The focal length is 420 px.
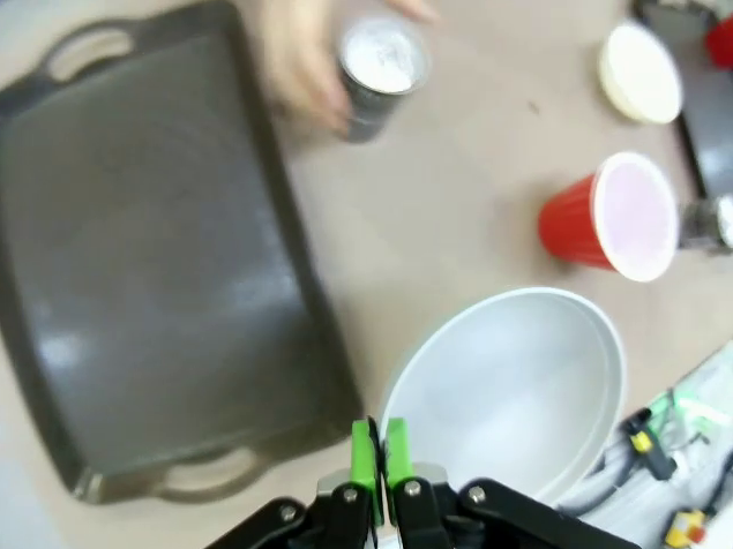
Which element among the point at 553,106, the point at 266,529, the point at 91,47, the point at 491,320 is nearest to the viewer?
the point at 266,529

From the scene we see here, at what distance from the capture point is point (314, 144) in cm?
32.9

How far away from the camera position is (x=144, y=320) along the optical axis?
0.304m

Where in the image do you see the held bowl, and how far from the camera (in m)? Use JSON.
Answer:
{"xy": [516, 392], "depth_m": 0.160}

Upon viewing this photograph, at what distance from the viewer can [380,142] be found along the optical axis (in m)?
0.339

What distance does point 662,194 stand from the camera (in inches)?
10.99

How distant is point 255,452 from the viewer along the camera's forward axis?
1.044 ft

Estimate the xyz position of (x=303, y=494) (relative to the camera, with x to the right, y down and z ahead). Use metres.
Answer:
(-0.056, 0.194, 0.332)

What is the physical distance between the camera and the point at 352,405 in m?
0.323

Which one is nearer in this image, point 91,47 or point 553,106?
point 91,47

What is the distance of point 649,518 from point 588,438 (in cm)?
75.7

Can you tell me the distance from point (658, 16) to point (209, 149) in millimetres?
616

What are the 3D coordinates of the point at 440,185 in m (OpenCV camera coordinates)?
(0.063, -0.077, 0.351)

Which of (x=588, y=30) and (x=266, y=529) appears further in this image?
(x=588, y=30)

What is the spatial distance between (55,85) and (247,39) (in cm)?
18.7

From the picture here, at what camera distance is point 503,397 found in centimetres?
16.0

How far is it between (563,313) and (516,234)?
9.16 inches

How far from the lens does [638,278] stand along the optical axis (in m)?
0.272
